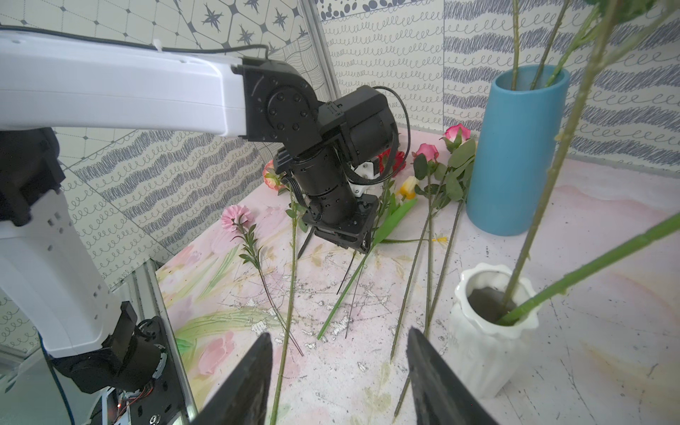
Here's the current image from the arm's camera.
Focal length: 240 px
With respect to the gripper tips, the lateral displacement of the white vase located at <478, 353> is 11 cm right.
The gripper's vertical error to the white vase located at <478, 353>, expressed in its own frame, is 8 cm down.
Projected onto the approach axis, the distance from the fingertips to the white vase located at <478, 353> comes to 5 cm.
